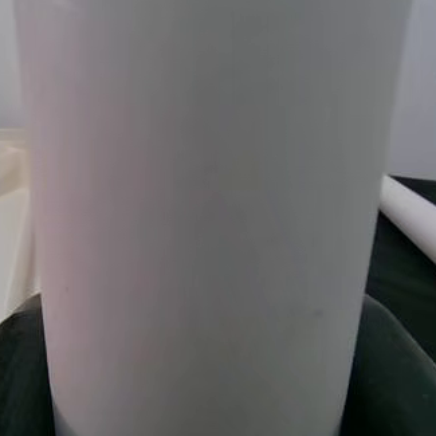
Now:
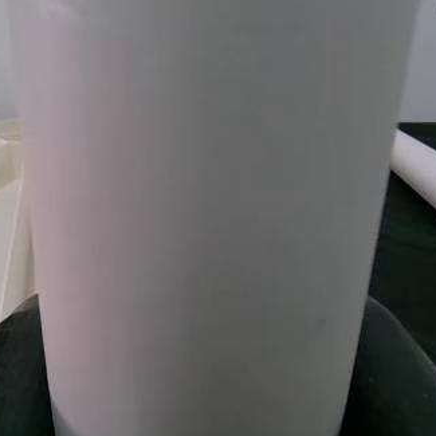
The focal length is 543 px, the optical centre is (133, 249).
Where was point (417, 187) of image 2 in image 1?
[415, 237]
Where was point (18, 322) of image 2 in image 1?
on the gripper
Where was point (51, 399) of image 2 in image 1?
on the gripper
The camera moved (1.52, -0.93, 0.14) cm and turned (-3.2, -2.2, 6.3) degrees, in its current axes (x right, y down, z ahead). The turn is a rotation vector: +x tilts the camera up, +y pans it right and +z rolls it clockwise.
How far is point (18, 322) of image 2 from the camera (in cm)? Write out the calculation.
In image 1: it moves with the camera, so can't triangulate
Estimated depth: about 7.3 cm
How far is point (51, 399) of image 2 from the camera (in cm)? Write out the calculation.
In image 1: it moves with the camera, so can't triangulate
Estimated depth: about 6.4 cm
